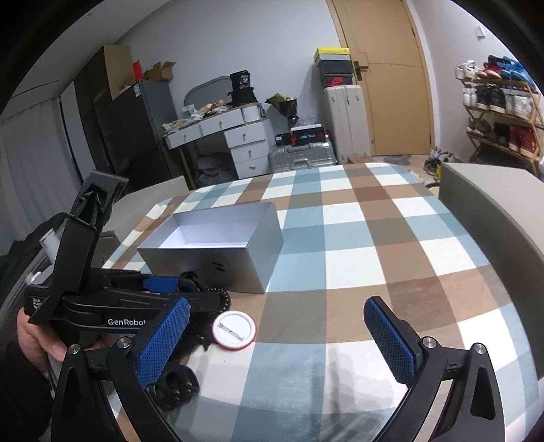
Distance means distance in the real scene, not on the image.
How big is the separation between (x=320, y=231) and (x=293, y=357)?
0.186m

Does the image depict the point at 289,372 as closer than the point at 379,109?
Yes

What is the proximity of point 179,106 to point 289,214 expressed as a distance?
2.341 metres

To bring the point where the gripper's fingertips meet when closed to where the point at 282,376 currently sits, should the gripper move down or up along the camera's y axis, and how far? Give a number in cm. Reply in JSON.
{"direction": "down", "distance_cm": 7.6}

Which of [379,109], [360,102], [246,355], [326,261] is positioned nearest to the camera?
[246,355]

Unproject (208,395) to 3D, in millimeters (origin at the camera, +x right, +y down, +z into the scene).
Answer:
(-59, 135, 132)

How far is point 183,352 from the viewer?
16.5 cm

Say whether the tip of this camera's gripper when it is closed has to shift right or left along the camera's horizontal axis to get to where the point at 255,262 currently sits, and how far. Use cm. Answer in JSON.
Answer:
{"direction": "left", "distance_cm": 2.3}

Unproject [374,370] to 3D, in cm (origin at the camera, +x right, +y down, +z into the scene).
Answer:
(7.5, 10.4, 12.6)

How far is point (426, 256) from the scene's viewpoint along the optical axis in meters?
0.204

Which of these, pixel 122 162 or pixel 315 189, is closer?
pixel 315 189

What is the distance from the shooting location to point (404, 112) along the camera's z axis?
5.197ft

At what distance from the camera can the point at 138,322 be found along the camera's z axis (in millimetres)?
104

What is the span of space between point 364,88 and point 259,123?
113.4cm

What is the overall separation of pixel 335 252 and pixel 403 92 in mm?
2245

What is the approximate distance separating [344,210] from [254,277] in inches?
7.88

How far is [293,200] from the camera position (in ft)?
1.328

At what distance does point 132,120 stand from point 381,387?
245.1 centimetres

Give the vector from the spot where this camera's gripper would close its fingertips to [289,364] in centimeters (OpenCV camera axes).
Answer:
(0.8, 6.9, 2.1)

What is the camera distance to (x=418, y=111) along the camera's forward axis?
1528 mm

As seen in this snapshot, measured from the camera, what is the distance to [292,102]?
1566 mm

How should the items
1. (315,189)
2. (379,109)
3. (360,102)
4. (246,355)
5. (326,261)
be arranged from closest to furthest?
(246,355), (326,261), (315,189), (360,102), (379,109)

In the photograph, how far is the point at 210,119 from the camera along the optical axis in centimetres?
150.4

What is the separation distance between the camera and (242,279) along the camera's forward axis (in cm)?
21.7

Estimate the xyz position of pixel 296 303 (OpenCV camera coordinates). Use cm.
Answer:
(1.8, 6.7, 20.3)

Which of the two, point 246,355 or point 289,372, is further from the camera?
point 246,355

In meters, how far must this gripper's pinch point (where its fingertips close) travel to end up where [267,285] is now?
0.106
